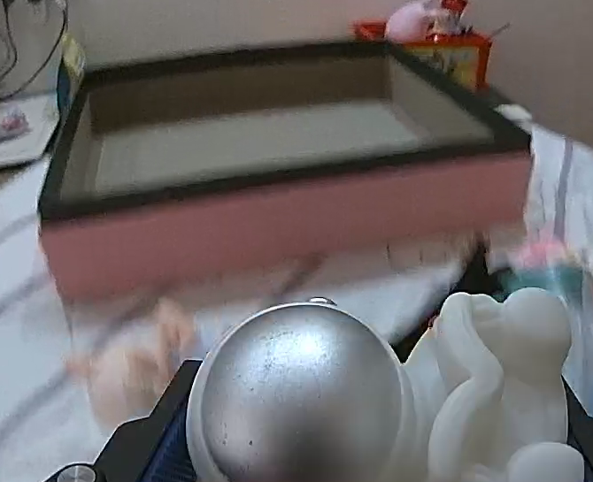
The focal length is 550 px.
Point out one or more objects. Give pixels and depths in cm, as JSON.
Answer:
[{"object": "open pink box", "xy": [288, 185], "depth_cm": 27.3}, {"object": "white astronaut figurine", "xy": [377, 424], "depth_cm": 8.1}]

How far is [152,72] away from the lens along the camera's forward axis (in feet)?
1.450

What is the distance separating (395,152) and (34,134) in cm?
109.5

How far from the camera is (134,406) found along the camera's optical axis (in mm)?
170

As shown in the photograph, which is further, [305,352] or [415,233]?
[415,233]

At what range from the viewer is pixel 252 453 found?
8.0 cm

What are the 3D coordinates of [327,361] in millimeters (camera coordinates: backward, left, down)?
(-85, -5, 19)

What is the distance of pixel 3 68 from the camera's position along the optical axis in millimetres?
1272

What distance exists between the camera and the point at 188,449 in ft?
0.307

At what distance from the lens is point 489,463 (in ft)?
0.246

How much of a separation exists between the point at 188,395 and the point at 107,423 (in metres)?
0.098

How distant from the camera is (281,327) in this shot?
0.090 meters

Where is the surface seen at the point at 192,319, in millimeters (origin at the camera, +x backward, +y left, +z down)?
(-263, 51, 38)

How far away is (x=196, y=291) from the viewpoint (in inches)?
11.09

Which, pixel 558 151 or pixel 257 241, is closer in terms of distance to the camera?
pixel 257 241

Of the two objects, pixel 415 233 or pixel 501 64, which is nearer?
pixel 415 233

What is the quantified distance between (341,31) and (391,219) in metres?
1.276

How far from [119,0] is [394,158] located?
125.0 centimetres
